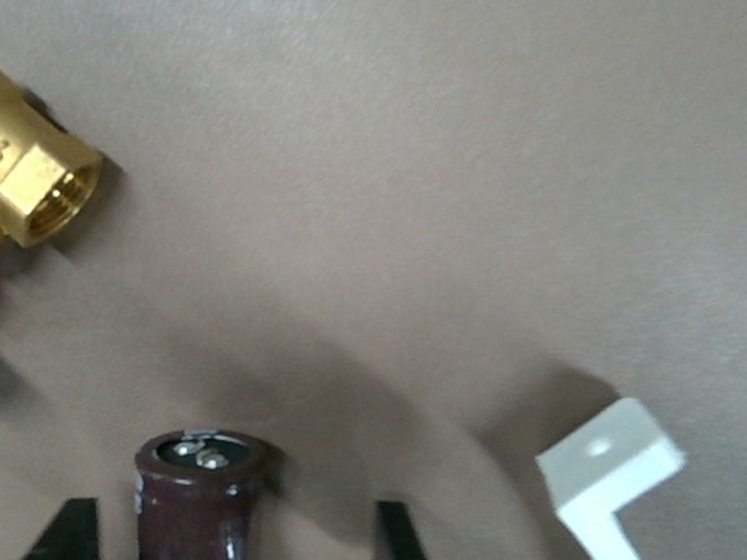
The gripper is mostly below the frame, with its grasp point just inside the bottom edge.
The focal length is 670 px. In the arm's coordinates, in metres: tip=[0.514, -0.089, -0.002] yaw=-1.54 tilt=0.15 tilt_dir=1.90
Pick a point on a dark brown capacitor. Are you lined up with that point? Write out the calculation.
Dark brown capacitor: pixel (199, 482)
Going straight down, the gripper lands at: (234, 552)
Gap right in the image ≈ -0.002 m
Gap up in the image ≈ 0.027 m
Image right, in the arm's axes = (cos(yaw), sin(yaw)) = (cos(-1.54), sin(-1.54)) = (0.031, -1.000)
Image up, in the arm's axes = (-sin(yaw), cos(yaw)) = (1.000, 0.031)
Move = gap right × image right + gap up × image up = -0.002 × (0.031, -1.000) + 0.027 × (1.000, 0.031) = (0.027, 0.003) m
New position = tip + move = (0.514, -0.089) + (0.027, 0.003) = (0.541, -0.086) m
Distance to move = √(0.027² + 0.003²) = 0.027 m
Lined up (within 0.02 m)? 0.027 ≥ 0.02, so no
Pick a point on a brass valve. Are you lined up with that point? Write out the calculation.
Brass valve: pixel (9, 175)
Going straight down, the gripper lands at: (234, 552)
Gap right in the image ≈ -0.040 m
Gap up in the image ≈ 0.091 m
Image right, in the arm's axes = (cos(yaw), sin(yaw)) = (cos(-1.54), sin(-1.54)) = (0.031, -1.000)
Image up, in the arm's axes = (-sin(yaw), cos(yaw)) = (1.000, 0.031)
Move = gap right × image right + gap up × image up = -0.040 × (0.031, -1.000) + 0.091 × (1.000, 0.031) = (0.090, 0.043) m
New position = tip + move = (0.514, -0.089) + (0.090, 0.043) = (0.604, -0.046) m
Distance to move = √(0.090² + 0.043²) = 0.100 m
Lined up (within 0.02 m)? 0.100 ≥ 0.02, so no
